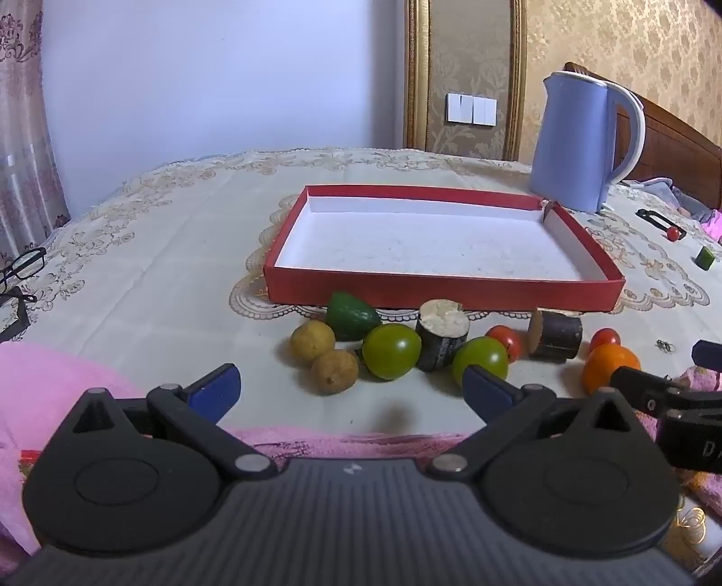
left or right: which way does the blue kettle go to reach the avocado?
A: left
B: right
A
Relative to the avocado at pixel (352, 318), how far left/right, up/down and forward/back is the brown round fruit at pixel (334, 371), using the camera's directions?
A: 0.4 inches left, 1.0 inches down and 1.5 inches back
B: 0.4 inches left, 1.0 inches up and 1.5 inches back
A
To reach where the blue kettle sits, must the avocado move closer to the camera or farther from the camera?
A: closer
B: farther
B
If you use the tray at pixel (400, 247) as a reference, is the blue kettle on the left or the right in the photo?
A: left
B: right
B
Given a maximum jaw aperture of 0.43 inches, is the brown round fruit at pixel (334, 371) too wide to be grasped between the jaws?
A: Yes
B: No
A
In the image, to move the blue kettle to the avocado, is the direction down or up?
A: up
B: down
B
